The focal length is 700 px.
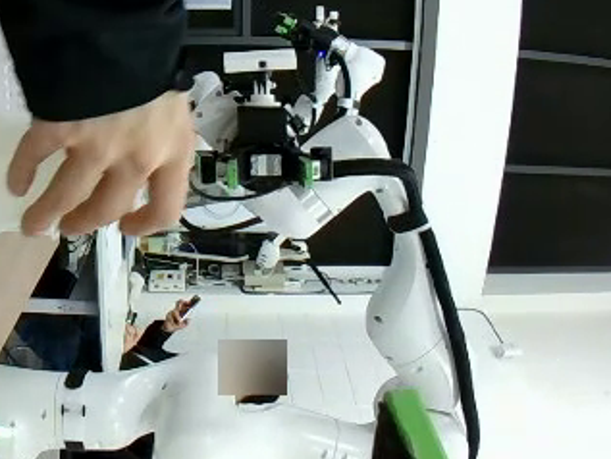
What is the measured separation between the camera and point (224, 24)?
4.533m

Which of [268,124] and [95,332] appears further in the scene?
[95,332]

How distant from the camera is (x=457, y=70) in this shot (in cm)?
450.9

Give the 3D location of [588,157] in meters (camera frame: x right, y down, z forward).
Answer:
(2.158, -0.526, 4.979)

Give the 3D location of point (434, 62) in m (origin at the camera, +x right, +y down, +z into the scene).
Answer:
(0.875, -1.087, 4.490)

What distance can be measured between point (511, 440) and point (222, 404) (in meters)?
3.302

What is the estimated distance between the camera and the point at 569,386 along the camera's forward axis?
13.839 feet

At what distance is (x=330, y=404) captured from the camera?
404.5 centimetres

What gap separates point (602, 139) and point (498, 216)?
1002 mm

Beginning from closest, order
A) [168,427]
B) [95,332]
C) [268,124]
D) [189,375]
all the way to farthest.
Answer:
[268,124]
[168,427]
[189,375]
[95,332]

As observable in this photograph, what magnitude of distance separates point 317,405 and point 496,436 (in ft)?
3.496

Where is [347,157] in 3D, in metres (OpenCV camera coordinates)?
(0.052, -0.086, 0.835)

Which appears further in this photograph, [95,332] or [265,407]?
[95,332]

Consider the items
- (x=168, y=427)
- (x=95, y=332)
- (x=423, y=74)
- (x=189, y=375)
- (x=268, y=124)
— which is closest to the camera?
(x=268, y=124)

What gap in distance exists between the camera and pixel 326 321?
4911 millimetres

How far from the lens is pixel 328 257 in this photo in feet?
17.348

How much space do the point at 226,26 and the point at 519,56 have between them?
2027 mm

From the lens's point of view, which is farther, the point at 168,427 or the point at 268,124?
the point at 168,427

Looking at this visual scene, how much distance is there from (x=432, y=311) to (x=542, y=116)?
4290 millimetres

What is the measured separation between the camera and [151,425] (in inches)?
36.11

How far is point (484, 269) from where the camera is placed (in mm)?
5146

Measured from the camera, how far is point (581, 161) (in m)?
4.979

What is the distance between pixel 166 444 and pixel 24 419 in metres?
0.199
